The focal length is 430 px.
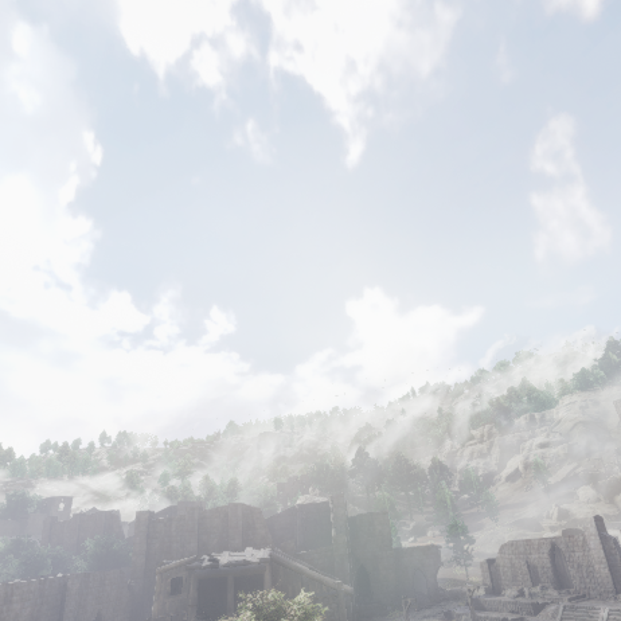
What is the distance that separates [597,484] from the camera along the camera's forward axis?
68.3 m

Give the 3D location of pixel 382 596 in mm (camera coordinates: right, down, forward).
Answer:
(8846, 34204, 48622)

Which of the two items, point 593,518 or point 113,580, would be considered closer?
point 593,518

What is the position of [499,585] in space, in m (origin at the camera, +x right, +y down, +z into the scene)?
(20.32, 29.45, 42.19)

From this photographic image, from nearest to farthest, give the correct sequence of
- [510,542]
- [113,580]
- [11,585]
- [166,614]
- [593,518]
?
[166,614]
[11,585]
[593,518]
[113,580]
[510,542]

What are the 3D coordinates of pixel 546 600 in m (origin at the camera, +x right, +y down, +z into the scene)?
(21.32, 26.13, 34.99)

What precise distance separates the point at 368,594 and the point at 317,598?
2647 centimetres

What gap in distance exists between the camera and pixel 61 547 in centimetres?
5996

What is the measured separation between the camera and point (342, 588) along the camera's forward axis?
2916cm

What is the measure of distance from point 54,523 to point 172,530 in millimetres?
37128

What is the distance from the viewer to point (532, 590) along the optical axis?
37.7 m

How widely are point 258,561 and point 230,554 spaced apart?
3.00 metres

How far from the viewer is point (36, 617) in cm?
2972

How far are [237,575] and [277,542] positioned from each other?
24015 millimetres

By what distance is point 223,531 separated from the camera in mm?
42287

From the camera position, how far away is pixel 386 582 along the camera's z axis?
4922 centimetres

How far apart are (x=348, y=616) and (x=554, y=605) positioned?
17966 millimetres

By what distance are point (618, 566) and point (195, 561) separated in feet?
110

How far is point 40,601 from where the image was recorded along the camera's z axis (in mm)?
30251

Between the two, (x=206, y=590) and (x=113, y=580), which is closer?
(x=206, y=590)

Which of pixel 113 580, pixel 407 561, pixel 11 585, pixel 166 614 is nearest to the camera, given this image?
pixel 166 614

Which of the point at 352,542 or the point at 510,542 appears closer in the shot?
the point at 510,542

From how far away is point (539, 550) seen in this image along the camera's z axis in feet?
127
